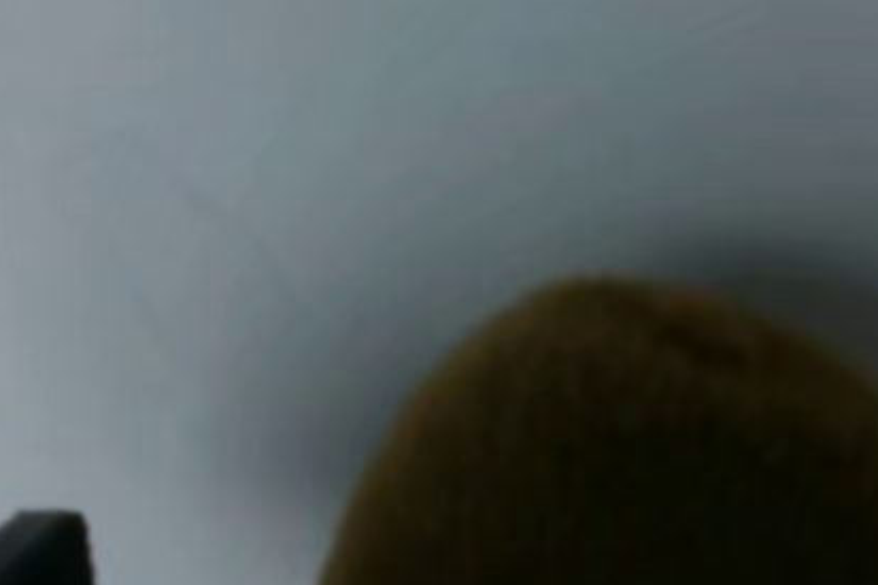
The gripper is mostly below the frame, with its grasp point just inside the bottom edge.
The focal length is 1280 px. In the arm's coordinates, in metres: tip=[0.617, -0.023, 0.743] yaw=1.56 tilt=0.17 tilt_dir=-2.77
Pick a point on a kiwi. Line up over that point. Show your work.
Kiwi: at (638, 532)
Spot straight below the gripper: (545, 571)
Error right in the image ≈ 0.008 m
Error up in the image ≈ 0.009 m
Image right, in the arm's axes = (cos(yaw), sin(yaw)) = (cos(1.56), sin(1.56)) = (0.011, 1.000)
Image up, in the arm's axes = (-sin(yaw), cos(yaw)) = (-1.000, 0.011)
Move = error right × image right + error up × image up = 0.008 × (0.011, 1.000) + 0.009 × (-1.000, 0.011) = (-0.009, 0.008) m
New position = tip + move = (0.617, -0.023) + (-0.009, 0.008) = (0.608, -0.015) m
Length of the move = √((-0.009)² + 0.008²) = 0.012 m
Lined up before moving (within 0.02 m)? 0.012 < 0.02, so yes
